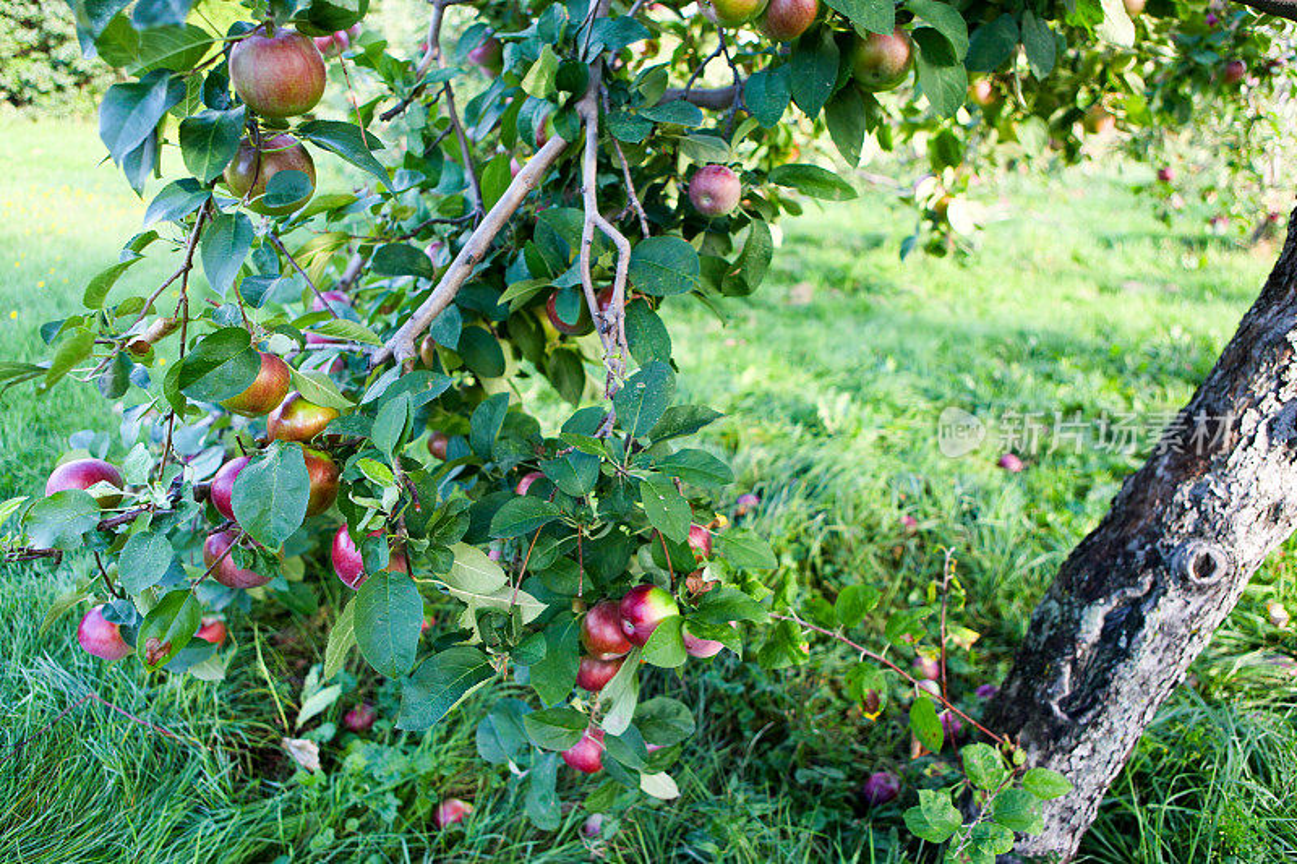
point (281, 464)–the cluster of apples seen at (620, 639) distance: 12.4 in.
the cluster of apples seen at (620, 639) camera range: 33.9 in.
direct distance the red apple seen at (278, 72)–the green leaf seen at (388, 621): 15.6 in.
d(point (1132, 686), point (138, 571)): 41.7 in.
